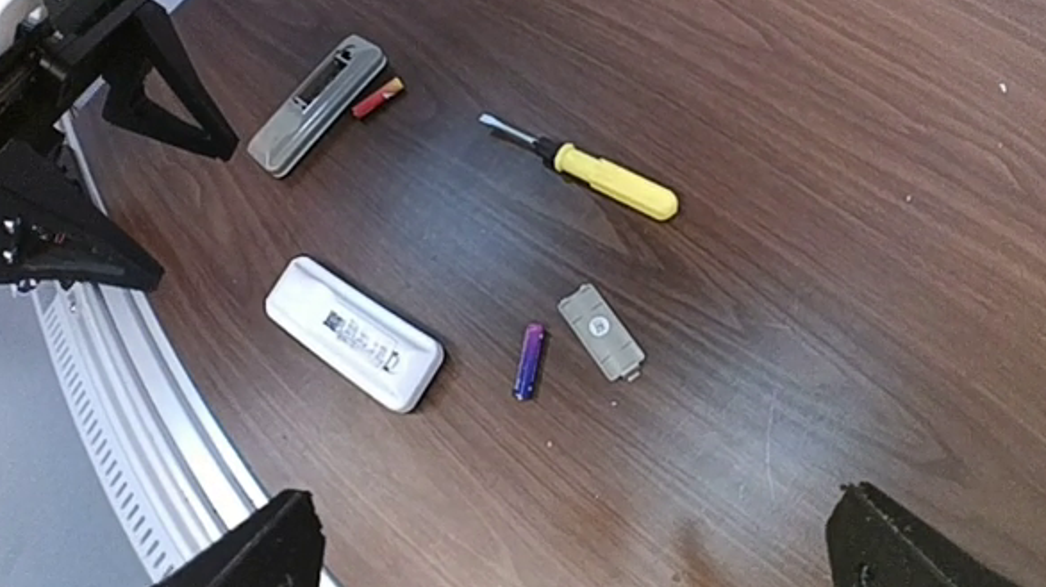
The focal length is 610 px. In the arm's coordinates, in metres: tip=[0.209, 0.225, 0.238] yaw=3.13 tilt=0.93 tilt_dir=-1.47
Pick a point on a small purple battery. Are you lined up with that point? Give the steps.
Small purple battery: at (532, 338)
Where the gripper would land if lowered straight down: (649, 520)
Gap right in the picture ~ -0.060 m
Gap up in the picture ~ 0.104 m
Picture right, in the arm's axes = (cos(yaw), sin(yaw)) = (cos(3.13), sin(3.13)) = (-1.000, 0.012)
Picture up, in the arm's axes = (-sin(yaw), cos(yaw)) = (-0.012, -1.000)
Move = gap right * picture right + gap up * picture up = -0.060 * (-1.000, 0.012) + 0.104 * (-0.012, -1.000) = (0.059, -0.105) m
Goal = tip + move = (0.209, 0.225) + (0.059, -0.105) = (0.268, 0.120) m
Length of the move = sqrt(0.059**2 + (-0.105)**2) = 0.120 m
Lined up (within 0.02 m)? 0.120 >= 0.02, so no
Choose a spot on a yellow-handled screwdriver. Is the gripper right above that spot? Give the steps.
Yellow-handled screwdriver: at (607, 177)
Where the gripper would land if lowered straight down: (649, 520)
Gap right in the picture ~ -0.011 m
Gap up in the picture ~ 0.199 m
Picture right, in the arm's axes = (cos(yaw), sin(yaw)) = (cos(3.13), sin(3.13)) = (-1.000, 0.012)
Picture up, in the arm's axes = (-sin(yaw), cos(yaw)) = (-0.012, -1.000)
Move = gap right * picture right + gap up * picture up = -0.011 * (-1.000, 0.012) + 0.199 * (-0.012, -1.000) = (0.009, -0.199) m
Goal = tip + move = (0.209, 0.225) + (0.009, -0.199) = (0.218, 0.026) m
Length of the move = sqrt(0.009**2 + (-0.199)**2) = 0.199 m
Lined up (within 0.02 m)? 0.199 >= 0.02, so no
